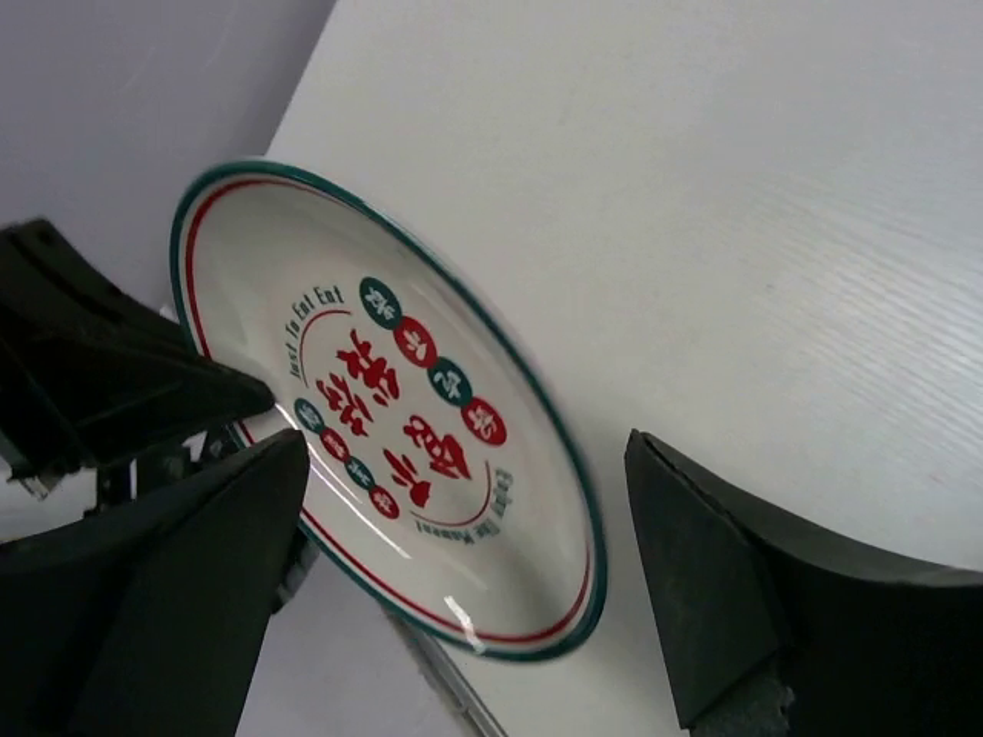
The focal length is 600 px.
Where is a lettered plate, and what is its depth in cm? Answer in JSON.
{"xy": [452, 502], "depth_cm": 21.7}
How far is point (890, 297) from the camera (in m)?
0.312
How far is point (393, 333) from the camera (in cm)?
19.2
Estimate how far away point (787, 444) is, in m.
0.332
